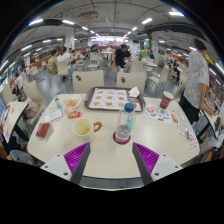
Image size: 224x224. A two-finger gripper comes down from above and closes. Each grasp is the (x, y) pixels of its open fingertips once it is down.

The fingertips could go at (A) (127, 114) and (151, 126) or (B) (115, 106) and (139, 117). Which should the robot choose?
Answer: B

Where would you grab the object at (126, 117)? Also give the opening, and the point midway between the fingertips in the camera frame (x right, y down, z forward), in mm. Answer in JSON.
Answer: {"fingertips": [[118, 113], [138, 112]], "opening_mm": 71, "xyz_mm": [53, 6, 287]}

